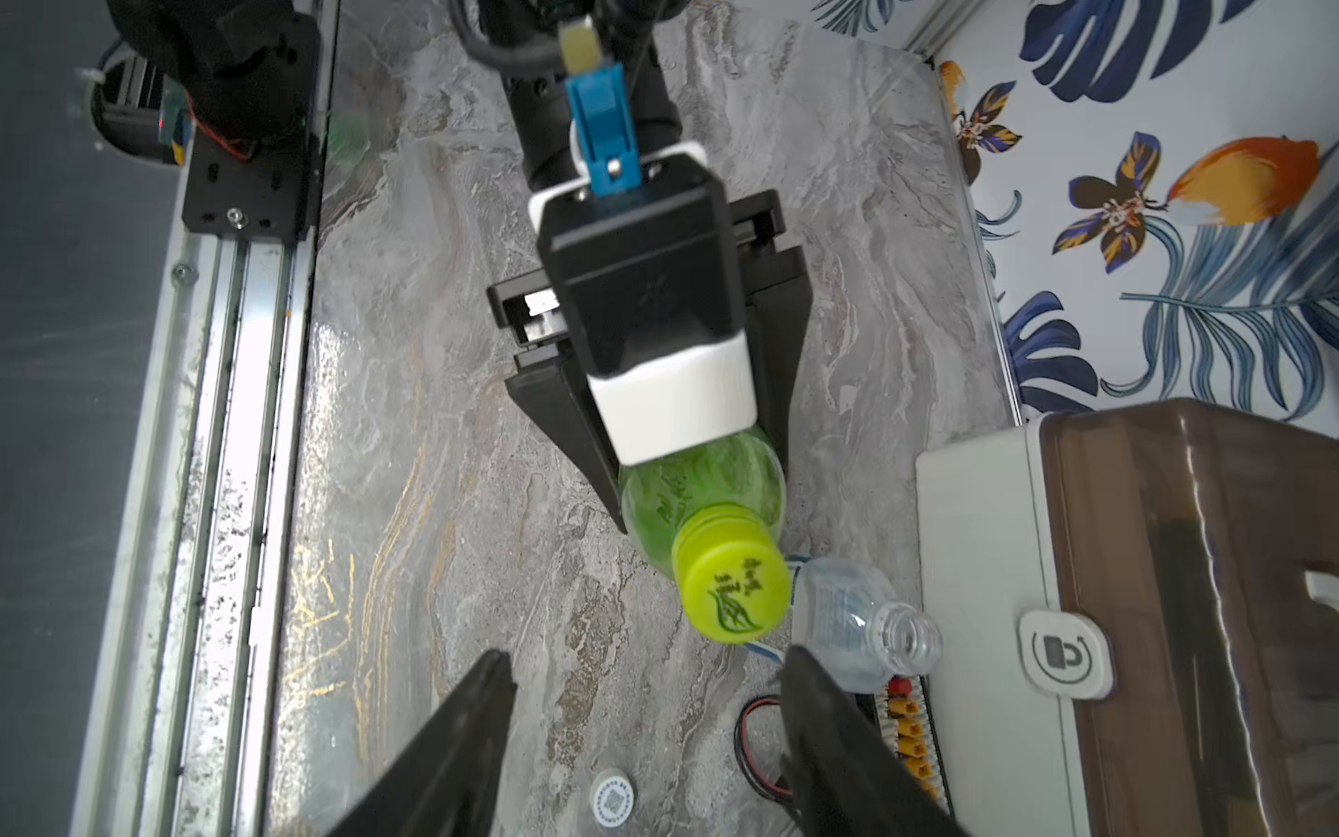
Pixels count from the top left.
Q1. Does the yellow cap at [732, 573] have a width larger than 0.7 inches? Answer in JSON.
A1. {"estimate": true}

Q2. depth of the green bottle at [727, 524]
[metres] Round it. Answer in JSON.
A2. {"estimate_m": 0.13}

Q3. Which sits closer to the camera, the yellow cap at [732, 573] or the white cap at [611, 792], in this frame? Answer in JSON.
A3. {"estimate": "yellow cap"}

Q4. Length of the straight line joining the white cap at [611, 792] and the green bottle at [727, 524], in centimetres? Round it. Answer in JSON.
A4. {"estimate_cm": 31}

